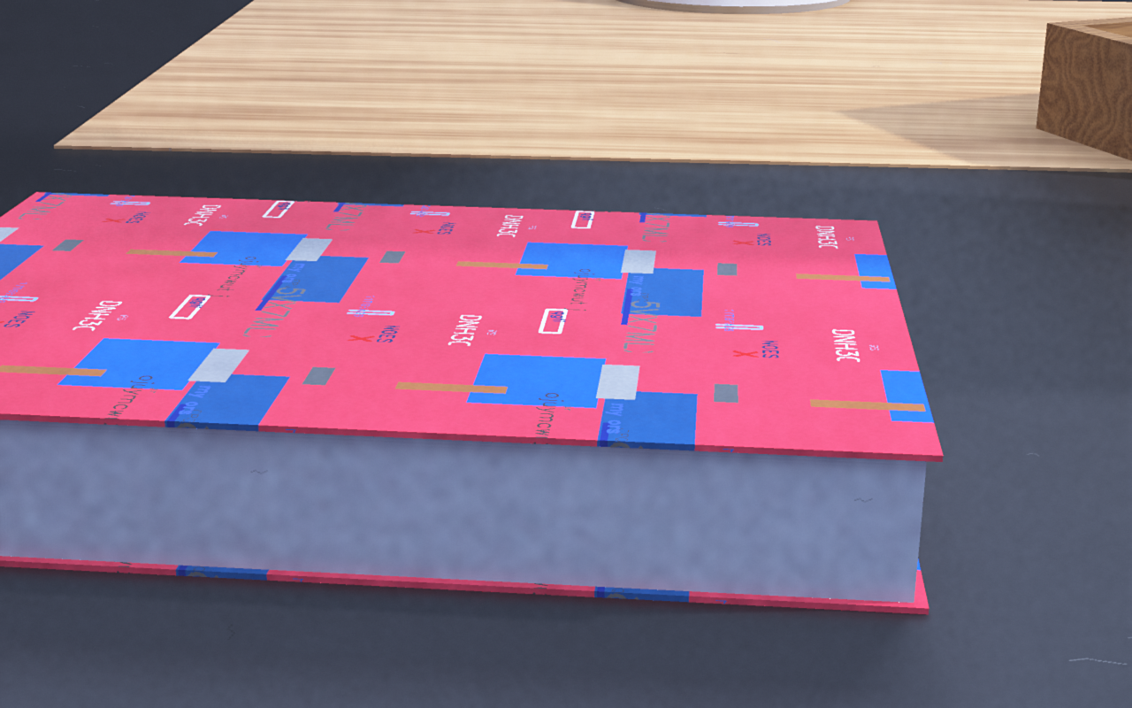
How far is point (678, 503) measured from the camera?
255 millimetres

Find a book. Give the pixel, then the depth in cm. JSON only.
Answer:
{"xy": [462, 400], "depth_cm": 26.5}

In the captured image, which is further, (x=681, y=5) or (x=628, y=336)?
(x=681, y=5)

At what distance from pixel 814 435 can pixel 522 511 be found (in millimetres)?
44

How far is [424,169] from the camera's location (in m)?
0.50

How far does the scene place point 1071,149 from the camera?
20.69 inches

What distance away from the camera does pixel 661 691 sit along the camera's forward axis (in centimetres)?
23.5

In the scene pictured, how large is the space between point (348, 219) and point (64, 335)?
3.19 inches

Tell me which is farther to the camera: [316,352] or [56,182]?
[56,182]

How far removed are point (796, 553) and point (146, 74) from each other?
1.400 feet

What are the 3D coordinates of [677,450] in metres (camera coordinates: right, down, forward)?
(0.016, 0.014, 0.252)

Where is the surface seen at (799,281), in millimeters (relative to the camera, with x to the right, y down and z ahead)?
(43, -13, 322)

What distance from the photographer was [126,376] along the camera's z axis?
0.27 m

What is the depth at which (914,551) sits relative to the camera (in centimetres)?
25.4

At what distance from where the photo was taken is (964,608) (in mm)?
258

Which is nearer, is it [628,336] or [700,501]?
[700,501]

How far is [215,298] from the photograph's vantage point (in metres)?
0.31
